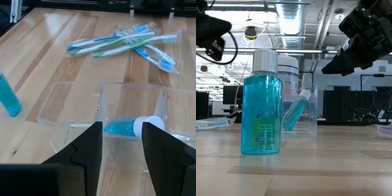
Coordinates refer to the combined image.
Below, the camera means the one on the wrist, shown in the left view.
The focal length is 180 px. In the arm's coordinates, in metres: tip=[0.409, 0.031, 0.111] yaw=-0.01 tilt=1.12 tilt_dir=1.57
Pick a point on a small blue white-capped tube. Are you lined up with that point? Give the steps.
Small blue white-capped tube: pixel (130, 128)
Spot straight below the gripper: (116, 190)
Gap right in the picture ≈ 0.010 m
Gap up in the picture ≈ 0.024 m
Picture right, in the arm's axes = (cos(yaw), sin(yaw)) = (cos(-0.01), sin(-0.01)) = (1.000, -0.010)
Picture up, in the arm's axes = (-sin(yaw), cos(yaw)) = (0.010, 1.000)
Move = gap right × picture right + gap up × picture up = 0.010 × (1.000, -0.010) + 0.024 × (0.010, 1.000) = (0.010, 0.024) m
Target = tip + move = (0.409, 0.031) + (0.010, 0.024) = (0.419, 0.055) m
Distance to move = √(0.010² + 0.024²) = 0.026 m
Lined up (within 0.02 m)? 0.026 ≥ 0.02, so no
